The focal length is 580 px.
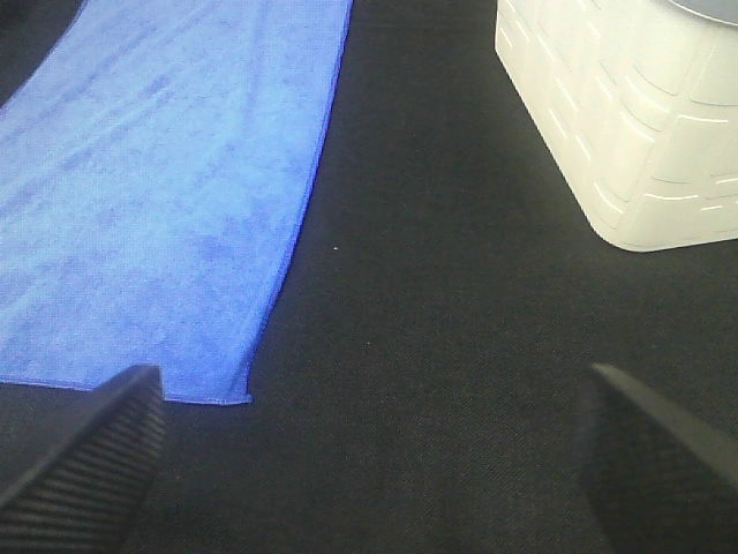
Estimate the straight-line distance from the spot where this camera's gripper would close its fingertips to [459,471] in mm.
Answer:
232

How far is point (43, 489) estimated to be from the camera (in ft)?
0.254

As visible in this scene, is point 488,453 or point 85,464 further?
point 488,453

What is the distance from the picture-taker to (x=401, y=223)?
0.443m

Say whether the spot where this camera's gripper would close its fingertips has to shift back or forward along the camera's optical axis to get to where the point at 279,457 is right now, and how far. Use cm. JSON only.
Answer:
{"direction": "forward", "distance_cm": 21.7}

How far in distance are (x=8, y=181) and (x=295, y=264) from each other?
26.6 cm

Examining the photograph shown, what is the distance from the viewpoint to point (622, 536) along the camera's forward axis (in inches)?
4.01

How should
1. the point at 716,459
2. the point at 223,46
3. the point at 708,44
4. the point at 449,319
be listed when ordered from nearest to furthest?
the point at 716,459 → the point at 708,44 → the point at 449,319 → the point at 223,46

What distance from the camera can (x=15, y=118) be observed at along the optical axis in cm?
54.2

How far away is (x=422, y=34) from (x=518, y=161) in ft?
0.652

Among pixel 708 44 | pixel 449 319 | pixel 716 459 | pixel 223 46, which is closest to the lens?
pixel 716 459

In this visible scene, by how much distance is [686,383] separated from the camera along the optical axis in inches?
14.01

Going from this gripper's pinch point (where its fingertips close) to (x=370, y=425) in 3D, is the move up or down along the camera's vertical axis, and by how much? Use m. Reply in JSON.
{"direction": "down", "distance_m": 0.070}

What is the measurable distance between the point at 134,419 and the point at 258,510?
0.799ft

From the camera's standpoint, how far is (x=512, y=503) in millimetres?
317

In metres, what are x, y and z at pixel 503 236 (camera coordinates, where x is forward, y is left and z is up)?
(0.432, -0.100, 0.016)

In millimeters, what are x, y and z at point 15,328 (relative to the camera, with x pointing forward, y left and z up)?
(400, 242, -49)

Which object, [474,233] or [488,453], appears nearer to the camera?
[488,453]

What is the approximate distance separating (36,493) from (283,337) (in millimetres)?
312

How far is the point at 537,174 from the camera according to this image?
1.532 ft

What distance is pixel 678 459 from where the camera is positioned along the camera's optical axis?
8.6 centimetres

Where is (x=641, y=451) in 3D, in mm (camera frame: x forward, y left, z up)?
(95, -45, -32)

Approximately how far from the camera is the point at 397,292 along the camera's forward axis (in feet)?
1.326

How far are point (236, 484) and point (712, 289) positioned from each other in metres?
0.333

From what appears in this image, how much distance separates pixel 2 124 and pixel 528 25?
1.565ft

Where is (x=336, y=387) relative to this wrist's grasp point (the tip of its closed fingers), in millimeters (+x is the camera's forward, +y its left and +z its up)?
(243, 21, -51)
